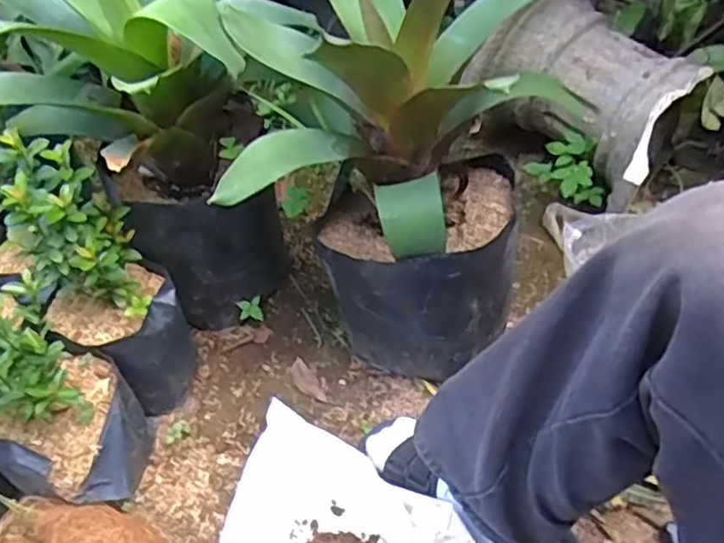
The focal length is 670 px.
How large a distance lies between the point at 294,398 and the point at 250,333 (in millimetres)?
126

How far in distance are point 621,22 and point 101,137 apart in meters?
0.81

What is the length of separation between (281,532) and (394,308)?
27.5cm

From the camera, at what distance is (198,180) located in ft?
2.82

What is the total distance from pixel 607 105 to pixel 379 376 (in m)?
0.49

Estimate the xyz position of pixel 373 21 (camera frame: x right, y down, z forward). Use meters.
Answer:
(0.010, -0.231, 0.625)

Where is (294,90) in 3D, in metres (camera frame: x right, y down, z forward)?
(-0.072, -0.191, 0.711)

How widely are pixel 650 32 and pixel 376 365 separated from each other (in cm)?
75.3

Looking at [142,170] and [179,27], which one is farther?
[142,170]

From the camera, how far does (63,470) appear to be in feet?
2.24

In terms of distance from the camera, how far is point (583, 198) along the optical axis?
1010 millimetres

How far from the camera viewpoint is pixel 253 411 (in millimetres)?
862

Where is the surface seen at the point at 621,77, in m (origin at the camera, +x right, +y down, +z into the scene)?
(0.356, -0.268, 0.949)

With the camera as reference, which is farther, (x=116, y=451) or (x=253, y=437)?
(x=253, y=437)

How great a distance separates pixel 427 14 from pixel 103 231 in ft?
1.40

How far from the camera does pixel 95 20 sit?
28.46 inches

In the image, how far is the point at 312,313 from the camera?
3.086 ft

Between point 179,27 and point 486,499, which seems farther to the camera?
point 179,27

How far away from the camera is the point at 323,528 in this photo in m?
0.73

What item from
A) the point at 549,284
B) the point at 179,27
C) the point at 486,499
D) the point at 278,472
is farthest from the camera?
the point at 549,284

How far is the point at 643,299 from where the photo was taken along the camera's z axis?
356mm

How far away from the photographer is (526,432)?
1.697ft

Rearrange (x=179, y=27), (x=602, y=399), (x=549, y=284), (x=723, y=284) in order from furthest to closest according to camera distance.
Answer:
(x=549, y=284), (x=179, y=27), (x=602, y=399), (x=723, y=284)
